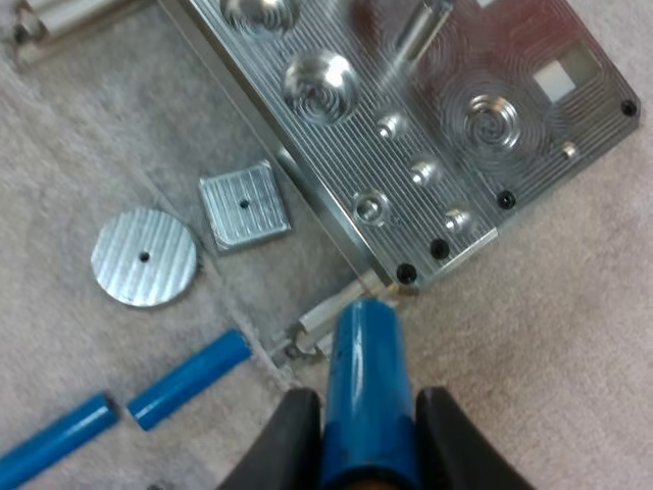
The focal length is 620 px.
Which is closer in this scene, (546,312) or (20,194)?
(20,194)

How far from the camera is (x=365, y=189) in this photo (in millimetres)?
307

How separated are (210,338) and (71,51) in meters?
0.177

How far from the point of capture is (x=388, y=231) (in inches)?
12.01

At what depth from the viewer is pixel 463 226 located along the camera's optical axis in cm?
31.4

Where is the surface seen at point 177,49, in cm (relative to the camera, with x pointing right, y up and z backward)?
(-9.1, 11.8, -36.0)

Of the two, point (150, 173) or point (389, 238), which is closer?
point (389, 238)

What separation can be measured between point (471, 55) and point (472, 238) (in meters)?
0.099

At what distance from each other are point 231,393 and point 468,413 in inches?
5.34

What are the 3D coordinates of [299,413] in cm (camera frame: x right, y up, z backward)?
(-0.5, -2.4, -9.5)

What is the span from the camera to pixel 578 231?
15.40 inches

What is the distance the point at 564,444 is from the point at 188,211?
0.255m

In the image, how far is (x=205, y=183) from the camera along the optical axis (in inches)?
12.64

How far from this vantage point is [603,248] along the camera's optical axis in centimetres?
39.2

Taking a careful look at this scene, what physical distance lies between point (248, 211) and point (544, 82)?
174 millimetres

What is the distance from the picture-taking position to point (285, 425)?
0.298 feet

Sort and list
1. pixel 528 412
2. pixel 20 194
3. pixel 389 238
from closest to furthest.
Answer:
pixel 389 238 → pixel 20 194 → pixel 528 412

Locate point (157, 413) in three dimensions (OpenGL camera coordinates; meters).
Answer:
(-0.088, -0.079, -0.310)

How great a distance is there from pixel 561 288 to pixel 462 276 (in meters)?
0.064

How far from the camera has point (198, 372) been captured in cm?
31.6

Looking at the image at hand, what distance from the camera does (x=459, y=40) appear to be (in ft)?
1.089

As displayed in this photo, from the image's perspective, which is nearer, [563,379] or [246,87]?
[246,87]

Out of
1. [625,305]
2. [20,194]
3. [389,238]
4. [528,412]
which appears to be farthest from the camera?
[625,305]
